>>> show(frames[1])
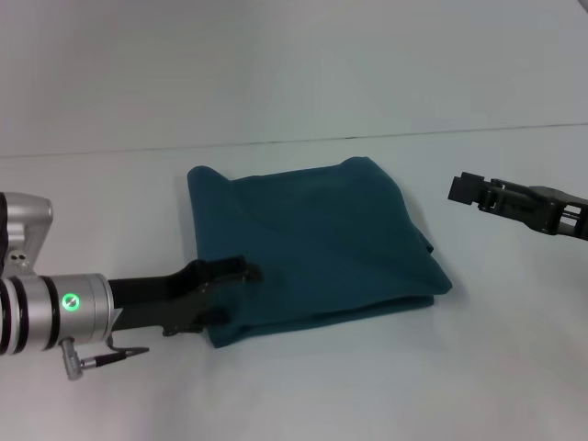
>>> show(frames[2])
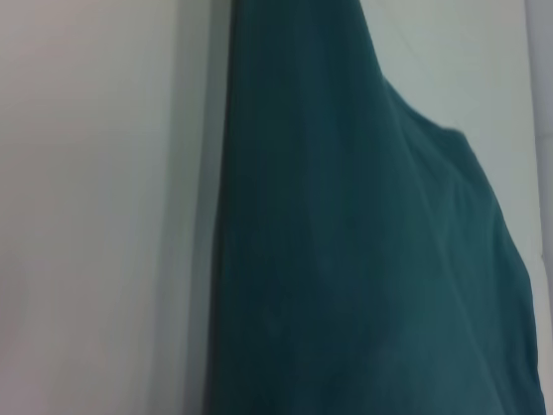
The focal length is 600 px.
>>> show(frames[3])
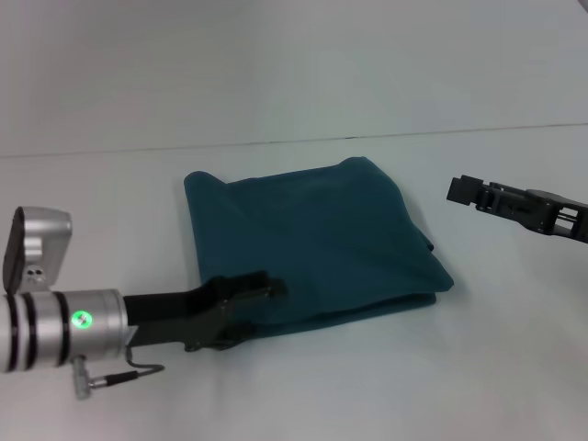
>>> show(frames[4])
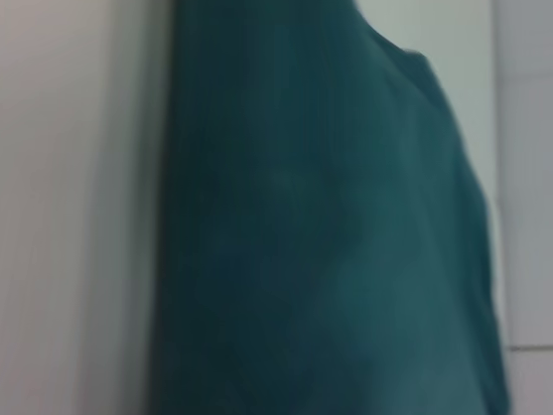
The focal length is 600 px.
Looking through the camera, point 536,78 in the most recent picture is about 82.9 cm away.
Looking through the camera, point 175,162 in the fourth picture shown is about 19.6 cm away.
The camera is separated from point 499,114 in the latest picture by 84.2 cm.
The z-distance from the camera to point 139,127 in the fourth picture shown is 18.3 cm.
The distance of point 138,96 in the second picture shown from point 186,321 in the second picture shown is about 7.1 cm.
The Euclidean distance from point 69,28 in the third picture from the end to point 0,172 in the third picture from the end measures 4.8 cm.
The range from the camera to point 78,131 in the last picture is 16.1 cm.
